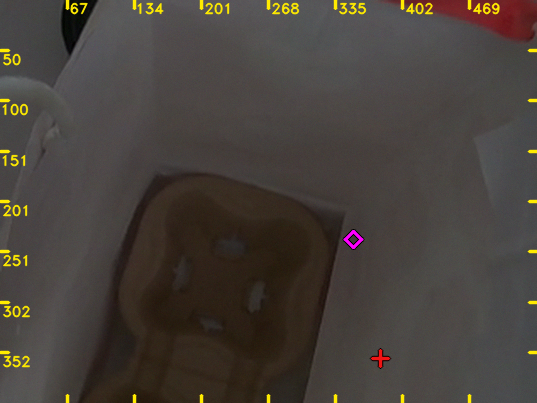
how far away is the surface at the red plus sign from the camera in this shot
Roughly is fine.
about 11 inches
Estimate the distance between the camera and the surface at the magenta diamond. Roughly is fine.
about 14 inches
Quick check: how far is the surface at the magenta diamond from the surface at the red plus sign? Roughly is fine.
about 3 inches
